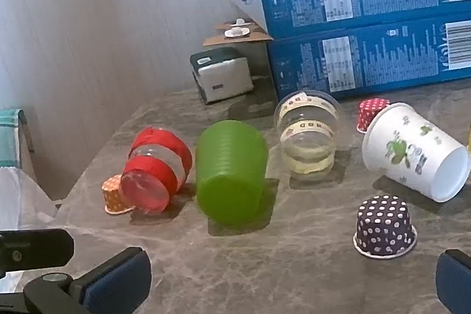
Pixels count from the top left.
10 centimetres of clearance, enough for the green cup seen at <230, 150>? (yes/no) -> yes
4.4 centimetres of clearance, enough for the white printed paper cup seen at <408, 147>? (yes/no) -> no
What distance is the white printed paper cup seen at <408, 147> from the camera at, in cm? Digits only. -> 35.7
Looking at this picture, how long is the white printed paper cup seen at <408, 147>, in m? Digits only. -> 0.094
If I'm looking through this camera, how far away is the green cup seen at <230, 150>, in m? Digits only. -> 0.389
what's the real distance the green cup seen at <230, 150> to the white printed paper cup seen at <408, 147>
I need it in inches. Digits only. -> 5.9
